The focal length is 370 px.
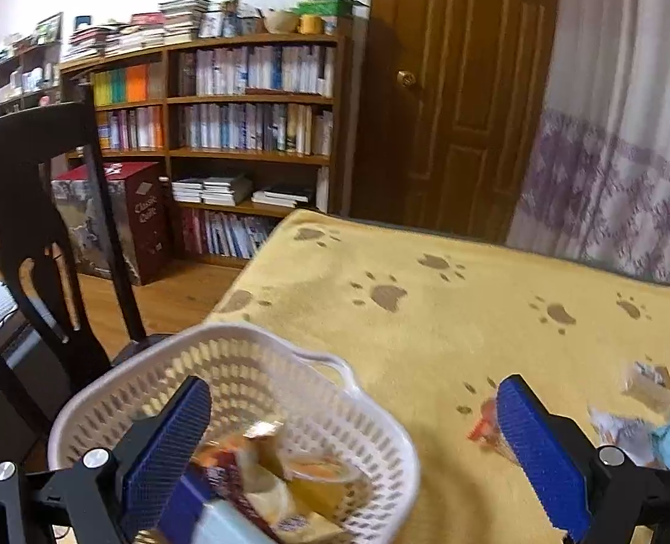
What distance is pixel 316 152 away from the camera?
1525mm

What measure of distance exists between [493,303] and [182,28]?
1648 mm

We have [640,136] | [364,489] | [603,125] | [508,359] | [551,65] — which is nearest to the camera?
[364,489]

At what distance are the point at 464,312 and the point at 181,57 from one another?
169.3 centimetres

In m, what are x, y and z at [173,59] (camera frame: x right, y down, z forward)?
(-0.751, -0.974, 1.392)

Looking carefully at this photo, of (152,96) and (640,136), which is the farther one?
(152,96)

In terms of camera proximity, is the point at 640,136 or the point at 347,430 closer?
the point at 347,430

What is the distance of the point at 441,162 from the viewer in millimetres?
1630

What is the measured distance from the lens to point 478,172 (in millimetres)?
1614

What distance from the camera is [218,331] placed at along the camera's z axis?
0.231m

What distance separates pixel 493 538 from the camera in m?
0.187

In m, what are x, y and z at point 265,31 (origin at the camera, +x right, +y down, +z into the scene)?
(-0.301, -1.005, 1.303)

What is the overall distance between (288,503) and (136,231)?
5.463ft

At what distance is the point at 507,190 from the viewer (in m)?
1.617

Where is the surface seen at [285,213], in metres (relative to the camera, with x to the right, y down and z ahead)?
(-0.227, -0.268, 1.671)

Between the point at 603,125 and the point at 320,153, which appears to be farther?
the point at 320,153

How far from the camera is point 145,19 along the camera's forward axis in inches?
50.30

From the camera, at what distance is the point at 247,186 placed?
5.780ft

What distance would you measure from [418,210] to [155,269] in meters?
1.344

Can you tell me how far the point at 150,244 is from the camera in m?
1.662

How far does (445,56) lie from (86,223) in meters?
1.830

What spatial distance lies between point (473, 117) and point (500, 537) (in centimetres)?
165.3

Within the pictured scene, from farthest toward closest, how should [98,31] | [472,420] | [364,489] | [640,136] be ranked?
[98,31] → [640,136] → [472,420] → [364,489]
